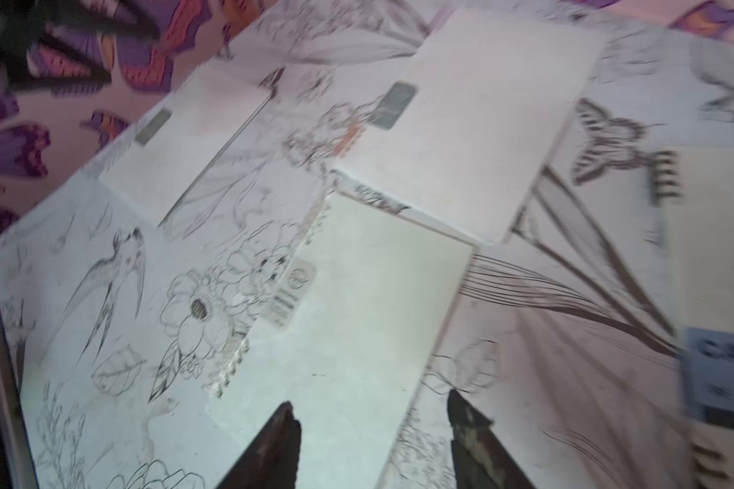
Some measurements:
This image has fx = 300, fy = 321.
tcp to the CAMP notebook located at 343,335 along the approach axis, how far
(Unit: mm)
131 millimeters
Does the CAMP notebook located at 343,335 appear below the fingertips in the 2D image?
no
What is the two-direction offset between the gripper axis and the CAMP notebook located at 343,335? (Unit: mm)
left by 27 millimeters; down by 82 millimeters
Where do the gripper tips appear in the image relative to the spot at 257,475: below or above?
above
